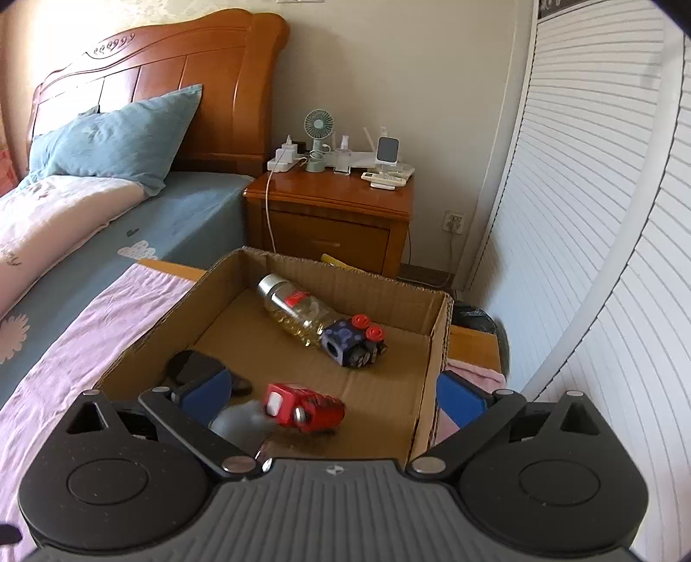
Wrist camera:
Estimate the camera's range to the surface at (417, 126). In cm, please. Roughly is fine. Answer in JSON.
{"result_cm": 99}

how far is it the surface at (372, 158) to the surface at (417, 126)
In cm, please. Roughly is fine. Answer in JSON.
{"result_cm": 21}

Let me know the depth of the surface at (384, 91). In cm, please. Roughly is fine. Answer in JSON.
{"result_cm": 94}

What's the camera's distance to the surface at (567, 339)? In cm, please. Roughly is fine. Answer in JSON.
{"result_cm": 43}

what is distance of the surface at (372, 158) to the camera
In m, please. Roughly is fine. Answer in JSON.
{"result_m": 1.01}

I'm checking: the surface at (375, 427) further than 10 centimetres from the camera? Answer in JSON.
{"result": true}

